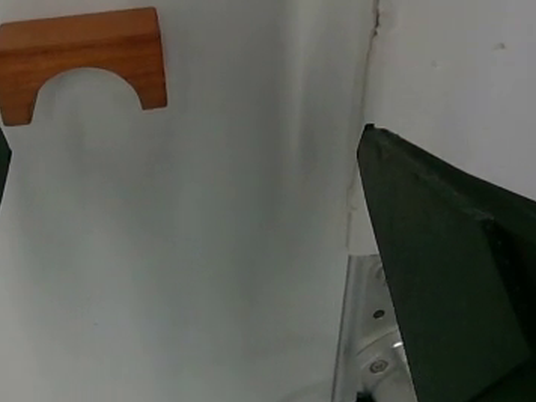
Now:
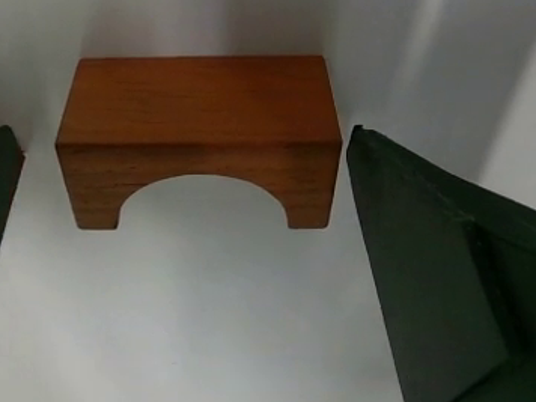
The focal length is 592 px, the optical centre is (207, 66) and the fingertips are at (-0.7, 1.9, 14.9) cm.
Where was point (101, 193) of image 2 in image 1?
[18, 90]
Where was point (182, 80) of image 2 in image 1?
[68, 24]
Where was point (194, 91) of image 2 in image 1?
[75, 27]
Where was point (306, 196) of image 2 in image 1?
[147, 78]
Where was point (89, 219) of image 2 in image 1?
[11, 115]
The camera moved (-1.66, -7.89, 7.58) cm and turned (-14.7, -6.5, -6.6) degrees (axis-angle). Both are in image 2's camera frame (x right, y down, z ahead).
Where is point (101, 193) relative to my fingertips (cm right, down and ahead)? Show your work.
Same point in image 1: (18, 90)
Lens distortion: small
Without the rotation = (18, 90) rotated by (14.7, 6.5, 6.6) degrees = (93, -80)
Parallax in y = -80 - 193 = -273 px
Pixels from centre = -80 - 66 = -146 px
Depth = (focal length * move down - pixels from centre * move ahead) / parallax = (592 * (-7.89) - (-146) * 7.58) / (-273) = (-4670.88 - (-1106.68)) / (-273) = -3564.2 / (-273) = 13.1 cm
Right of the camera = (x - centre x) * depth / focal length = (101 - 207) * 13.1 / 592 = -2.3 cm
Down from the camera = (y - centre y) * depth / focal length = (193 - 66) * 13.1 / 592 = 2.8 cm
From the fingertips = (right, down, depth) - fingertips = (-2.3, 2.8, 13.1) - (-0.7, 1.9, 14.9) = (-1.6, 0.9, -1.8) cm
Between the fingers? yes
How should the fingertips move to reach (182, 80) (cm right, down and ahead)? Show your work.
Same point in image 1: (68, 24)
Lens distortion: small
Without the rotation = (68, 24) rotated by (14.7, 6.5, 6.6) degrees = (147, -145)
Parallax in y = -145 - 80 = -225 px
Pixels from centre = -145 - 66 = -211 px
Depth = (focal length * move down - pixels from centre * move ahead) / parallax = (592 * (-7.89) - (-211) * 7.58) / (-225) = (-4670.88 - (-1599.38)) / (-225) = -3071.5 / (-225) = 13.7 cm
Right of the camera = (x - centre x) * depth / focal length = (182 - 207) * 13.7 / 592 = -0.6 cm
Down from the camera = (y - centre y) * depth / focal length = (80 - 66) * 13.7 / 592 = 0.3 cm
From the fingertips = (right, down, depth) - fingertips = (-0.6, 0.3, 13.7) - (-0.7, 1.9, 14.9) = (0.1, -1.6, -1.2) cm
Between the fingers? no
